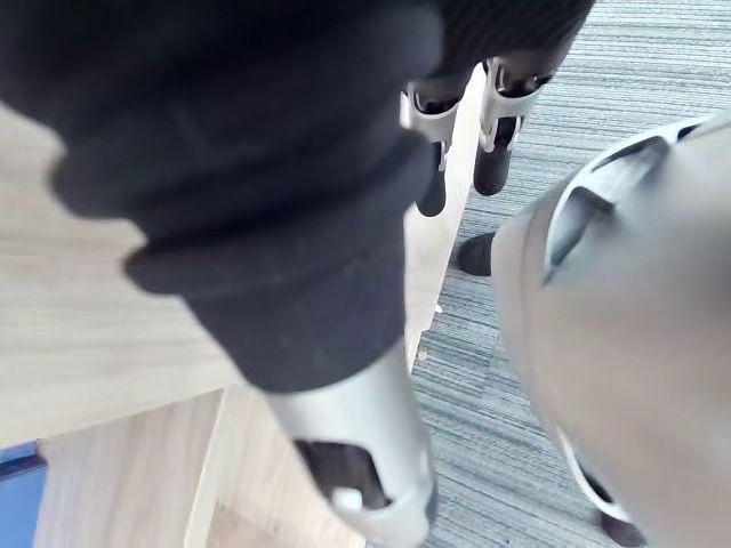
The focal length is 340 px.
<question>Estimate depth: the spot at pixel column 330, row 446.</question>
<answer>approx. 6.5 centimetres</answer>
<question>How far does the camera sit from the spot at pixel column 621, row 421?</question>
<answer>approx. 9.9 centimetres</answer>
<question>I want to know how far the spot at pixel column 605, row 287 is from the camera.</question>
<answer>approx. 11.0 centimetres</answer>
<question>Camera-to-spot at pixel column 491, row 529 range?</question>
<answer>approx. 54.0 centimetres</answer>
<question>Tell me which of the spot at pixel column 289, row 256 and the spot at pixel column 592, row 61 is more distant from the lens.</question>
<answer>the spot at pixel column 592, row 61</answer>
<question>Kindly provide the distance between the spot at pixel column 330, row 446 and the spot at pixel column 77, row 66.</question>
<answer>approx. 6.7 centimetres</answer>
<question>What's the depth of the spot at pixel column 77, row 66 in this frame?</question>
<answer>approx. 3.8 centimetres</answer>
<question>How far is the spot at pixel column 491, row 529 located from the spot at pixel column 621, row 421?</question>
<answer>approx. 57.2 centimetres</answer>
